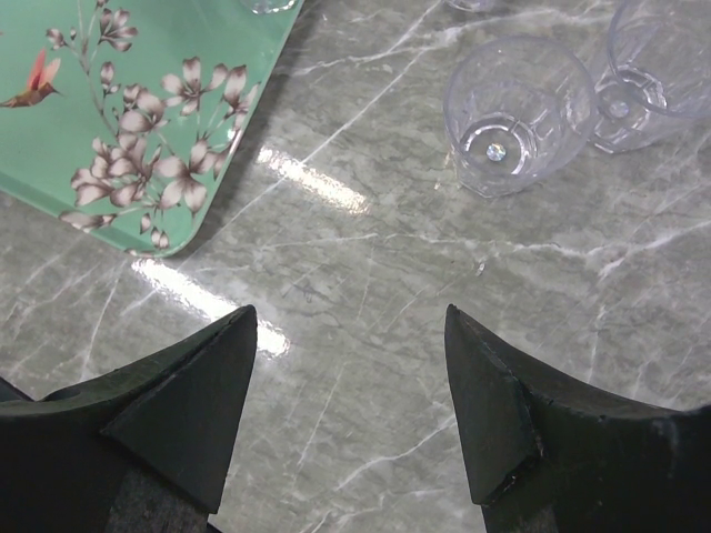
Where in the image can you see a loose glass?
(518, 112)

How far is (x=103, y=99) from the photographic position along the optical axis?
377 mm

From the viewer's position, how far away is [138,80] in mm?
374

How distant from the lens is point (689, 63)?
31.7cm

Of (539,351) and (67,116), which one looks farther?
(67,116)

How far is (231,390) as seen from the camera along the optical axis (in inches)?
4.78

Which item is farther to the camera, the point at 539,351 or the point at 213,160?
the point at 213,160

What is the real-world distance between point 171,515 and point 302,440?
26.6cm

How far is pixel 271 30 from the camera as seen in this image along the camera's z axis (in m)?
0.360

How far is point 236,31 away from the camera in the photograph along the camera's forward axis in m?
0.364

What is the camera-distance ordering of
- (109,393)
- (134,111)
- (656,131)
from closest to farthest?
(109,393)
(656,131)
(134,111)

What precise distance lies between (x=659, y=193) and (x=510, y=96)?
13.0 centimetres

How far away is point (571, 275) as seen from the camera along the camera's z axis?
1.047ft

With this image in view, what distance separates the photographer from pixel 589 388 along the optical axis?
0.273ft

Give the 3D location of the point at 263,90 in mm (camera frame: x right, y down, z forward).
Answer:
(-83, -145, 362)

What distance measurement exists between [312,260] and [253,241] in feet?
0.170

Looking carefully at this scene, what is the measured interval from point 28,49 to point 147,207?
0.628 feet

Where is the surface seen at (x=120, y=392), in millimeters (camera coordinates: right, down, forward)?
(-42, 22, 75)
